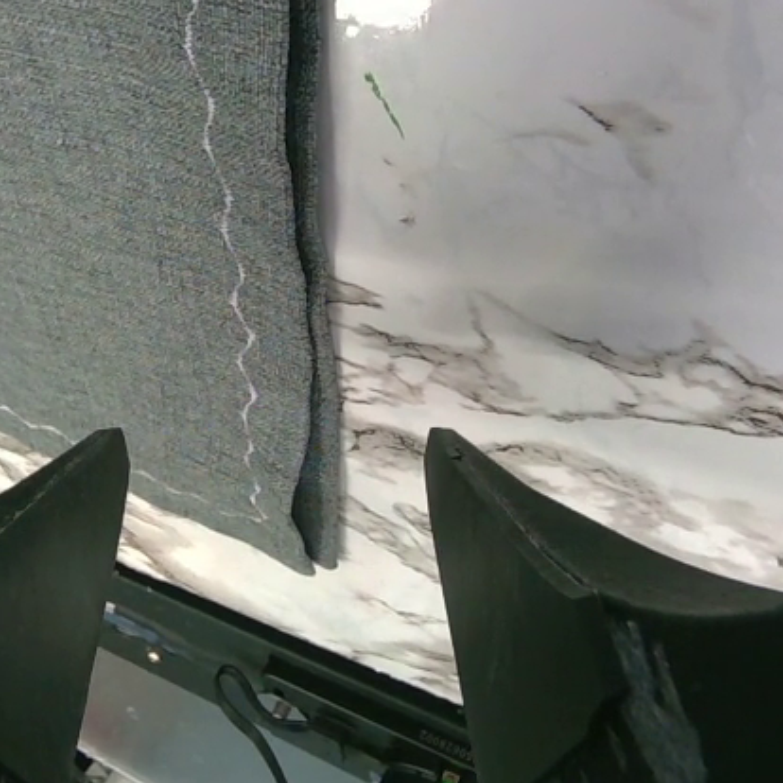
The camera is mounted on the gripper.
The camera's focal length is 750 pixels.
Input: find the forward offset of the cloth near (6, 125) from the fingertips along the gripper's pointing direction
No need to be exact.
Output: 0.08 m.
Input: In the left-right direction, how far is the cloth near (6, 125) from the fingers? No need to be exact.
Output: From here, 0.07 m left.
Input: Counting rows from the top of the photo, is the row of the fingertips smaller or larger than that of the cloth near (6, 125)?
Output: The row number is larger for the fingertips.
